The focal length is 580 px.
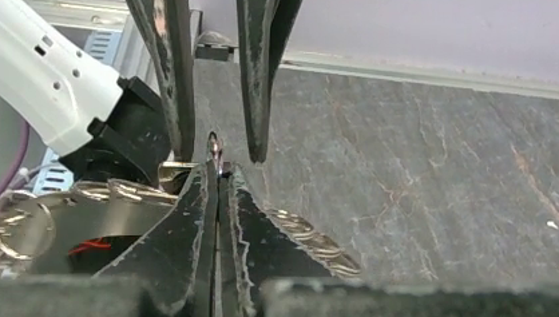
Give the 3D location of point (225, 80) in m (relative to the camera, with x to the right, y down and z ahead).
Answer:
(-0.064, -0.091, 0.665)

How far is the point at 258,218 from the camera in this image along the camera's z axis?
0.11 metres

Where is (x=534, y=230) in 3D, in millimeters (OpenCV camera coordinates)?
(248, 69, 599)

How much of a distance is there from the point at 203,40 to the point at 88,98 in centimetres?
33.3

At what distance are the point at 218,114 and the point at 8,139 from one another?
0.721 ft

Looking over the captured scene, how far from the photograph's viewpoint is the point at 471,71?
2.614 feet

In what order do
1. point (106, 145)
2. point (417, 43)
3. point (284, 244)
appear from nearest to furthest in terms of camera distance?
1. point (284, 244)
2. point (106, 145)
3. point (417, 43)

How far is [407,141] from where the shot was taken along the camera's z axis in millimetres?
646

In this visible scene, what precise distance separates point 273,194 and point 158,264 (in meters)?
0.49

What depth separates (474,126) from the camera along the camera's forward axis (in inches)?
26.66

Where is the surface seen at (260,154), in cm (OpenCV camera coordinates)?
(-0.6, -0.1, 17.3)

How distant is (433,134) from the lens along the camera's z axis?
0.66m

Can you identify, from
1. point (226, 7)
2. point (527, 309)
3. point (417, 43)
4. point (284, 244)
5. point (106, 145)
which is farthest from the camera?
point (417, 43)

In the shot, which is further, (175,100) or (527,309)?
(175,100)

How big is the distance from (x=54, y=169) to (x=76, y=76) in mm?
183

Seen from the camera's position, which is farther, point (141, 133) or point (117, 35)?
point (117, 35)

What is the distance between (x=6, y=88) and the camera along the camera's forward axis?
383 millimetres

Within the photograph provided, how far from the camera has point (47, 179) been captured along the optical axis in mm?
540

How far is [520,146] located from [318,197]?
0.818 feet

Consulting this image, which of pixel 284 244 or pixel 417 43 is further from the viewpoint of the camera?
pixel 417 43

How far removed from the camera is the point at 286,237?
0.320 ft

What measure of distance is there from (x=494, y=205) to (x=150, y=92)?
14.64 inches

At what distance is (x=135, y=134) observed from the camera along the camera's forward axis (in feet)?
1.38
